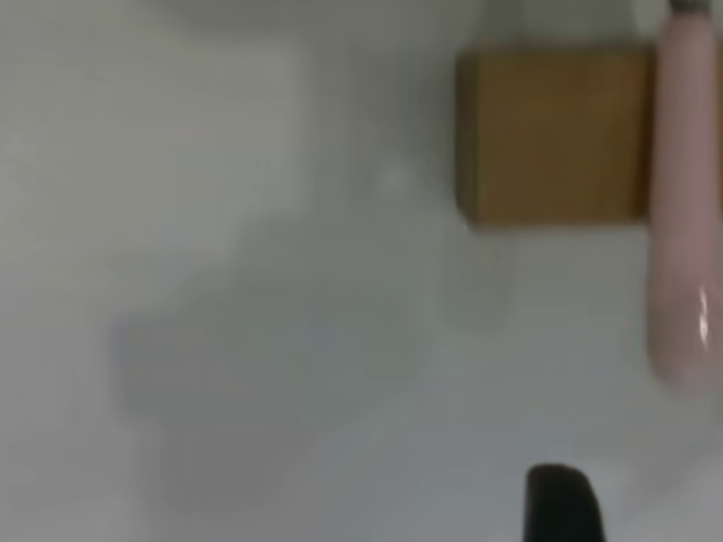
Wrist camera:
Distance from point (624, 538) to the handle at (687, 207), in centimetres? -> around 9.8 centimeters
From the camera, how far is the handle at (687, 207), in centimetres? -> around 16.7 centimeters
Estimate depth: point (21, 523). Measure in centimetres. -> around 22.6 centimeters
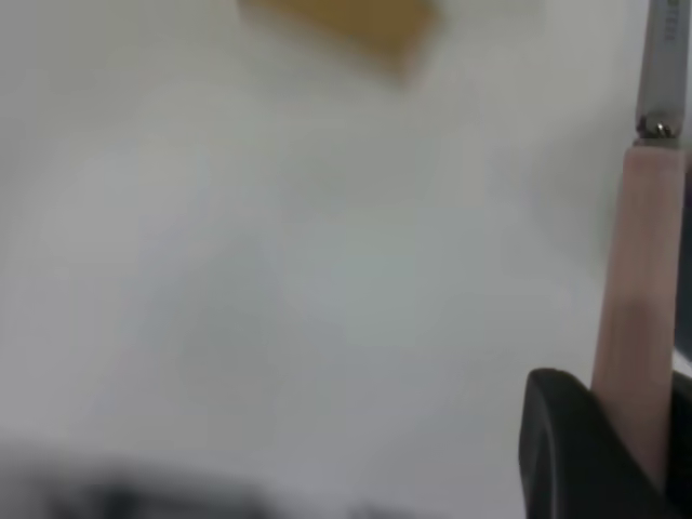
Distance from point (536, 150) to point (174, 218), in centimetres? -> around 16.4 centimeters
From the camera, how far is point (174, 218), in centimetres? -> around 28.8 centimeters
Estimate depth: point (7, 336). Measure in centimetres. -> around 30.6 centimeters
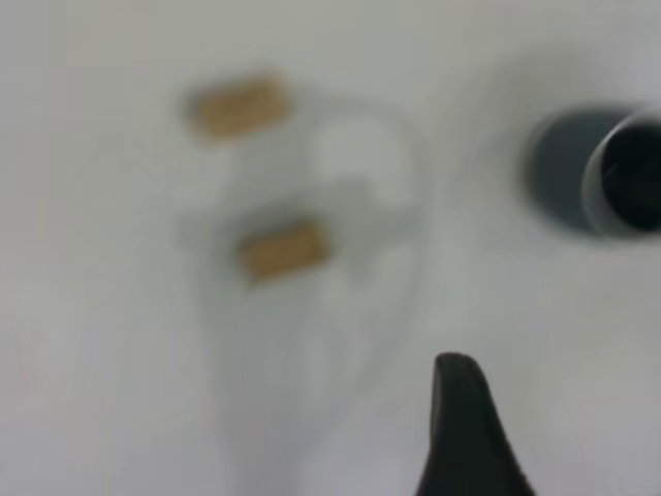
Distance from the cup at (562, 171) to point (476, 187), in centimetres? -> around 6.0 centimeters
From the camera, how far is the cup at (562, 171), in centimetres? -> around 42.0 centimeters
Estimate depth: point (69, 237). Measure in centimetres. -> around 44.0 centimeters
